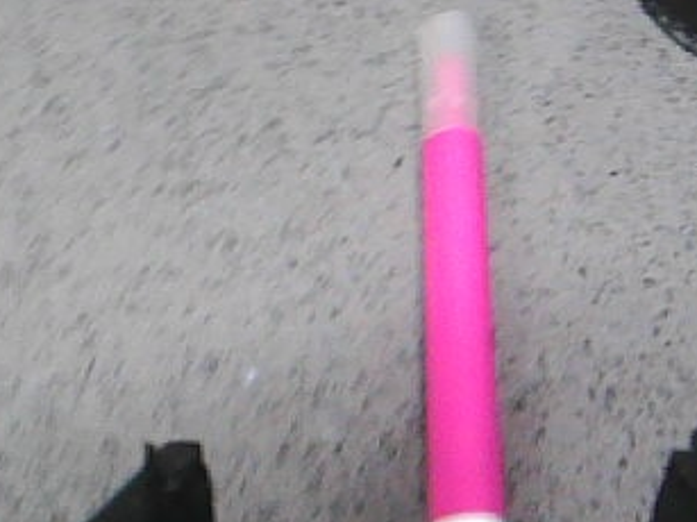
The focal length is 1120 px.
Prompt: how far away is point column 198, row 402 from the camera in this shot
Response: 9.9 inches

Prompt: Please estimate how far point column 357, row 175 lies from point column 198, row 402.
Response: 2.7 inches

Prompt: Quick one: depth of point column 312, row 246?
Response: 10.6 inches

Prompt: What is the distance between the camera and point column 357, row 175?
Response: 10.9 inches

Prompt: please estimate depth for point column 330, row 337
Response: 10.2 inches

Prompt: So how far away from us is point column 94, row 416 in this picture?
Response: 9.8 inches

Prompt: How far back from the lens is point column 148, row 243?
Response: 10.5 inches

